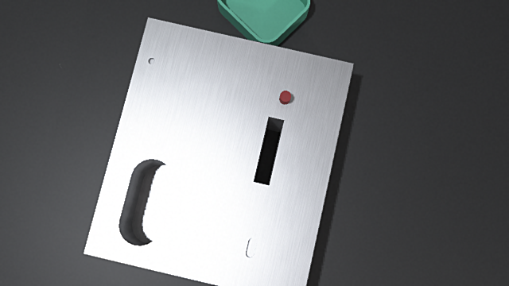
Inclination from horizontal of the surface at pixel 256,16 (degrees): 0°
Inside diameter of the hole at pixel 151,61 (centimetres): 0.6 cm
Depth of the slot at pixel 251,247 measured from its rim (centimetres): 0.4 cm
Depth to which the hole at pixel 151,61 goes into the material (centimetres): 0.4 cm
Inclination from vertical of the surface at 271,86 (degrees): 90°
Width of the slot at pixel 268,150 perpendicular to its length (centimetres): 1.3 cm
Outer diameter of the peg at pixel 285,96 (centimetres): 0.9 cm
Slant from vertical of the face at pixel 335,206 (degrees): 90°
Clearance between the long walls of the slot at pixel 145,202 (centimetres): 3.5 cm
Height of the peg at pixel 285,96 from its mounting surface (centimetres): 1.2 cm
